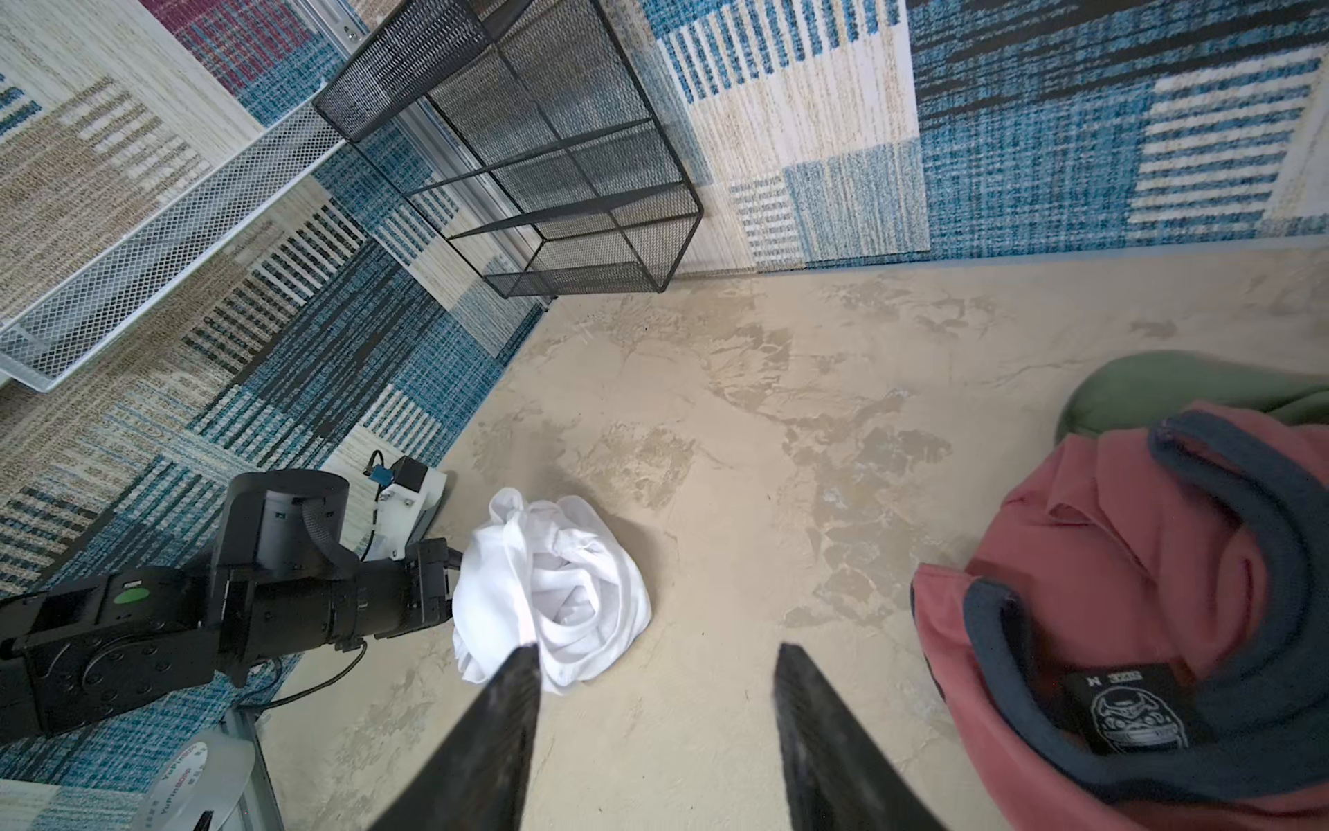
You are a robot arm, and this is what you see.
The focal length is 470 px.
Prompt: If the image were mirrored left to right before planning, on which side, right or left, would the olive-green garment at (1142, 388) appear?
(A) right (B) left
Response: (B) left

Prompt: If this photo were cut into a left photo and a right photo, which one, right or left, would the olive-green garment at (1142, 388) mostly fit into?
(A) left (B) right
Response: (B) right

